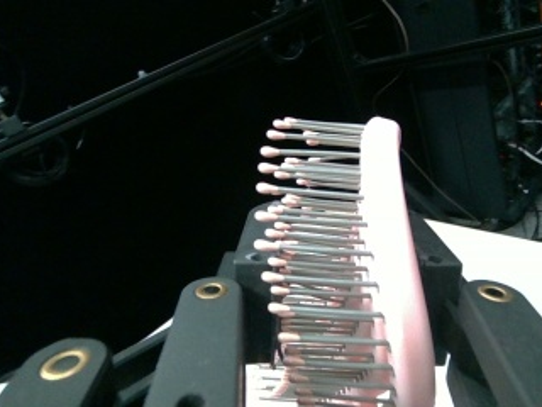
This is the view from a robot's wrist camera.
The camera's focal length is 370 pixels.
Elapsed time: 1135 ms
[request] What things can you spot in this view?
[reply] Pink hairbrush, dark gripper parts, white surface, dark bars, cables
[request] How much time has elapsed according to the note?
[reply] The elapsed time is 1135 ms.
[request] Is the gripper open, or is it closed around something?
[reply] Closed around something
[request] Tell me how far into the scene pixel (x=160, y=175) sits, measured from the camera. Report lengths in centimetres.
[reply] 106.2 centimetres
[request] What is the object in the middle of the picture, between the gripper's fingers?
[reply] It is a pale pink hairbrush with thin, round-tipped bristles.
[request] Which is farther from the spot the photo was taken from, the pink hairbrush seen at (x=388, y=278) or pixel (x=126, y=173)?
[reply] pixel (x=126, y=173)
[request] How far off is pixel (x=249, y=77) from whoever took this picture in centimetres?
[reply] 113.7 centimetres
